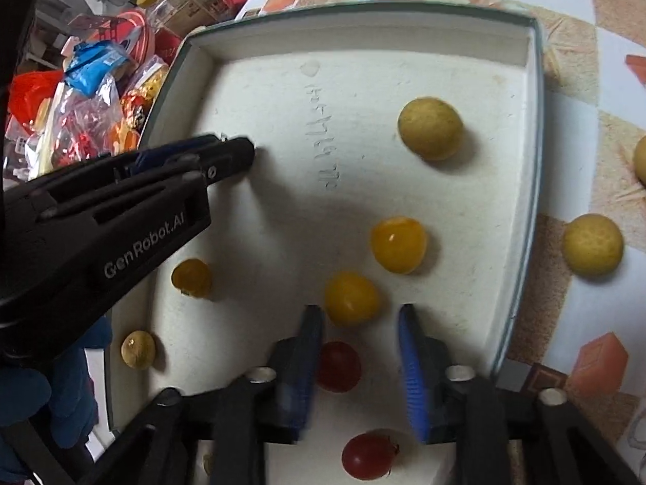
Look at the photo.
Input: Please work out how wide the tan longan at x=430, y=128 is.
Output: Roughly 0.028m.
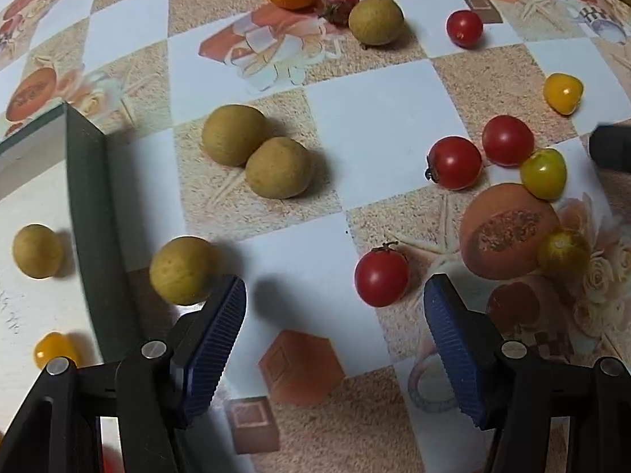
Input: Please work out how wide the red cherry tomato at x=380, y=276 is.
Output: Roughly 0.021m.
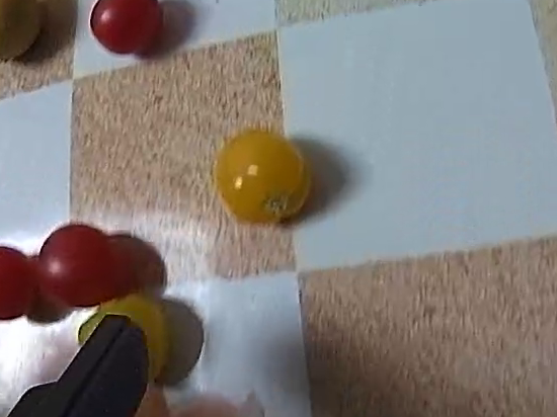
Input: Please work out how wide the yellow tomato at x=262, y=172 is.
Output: Roughly 0.023m.
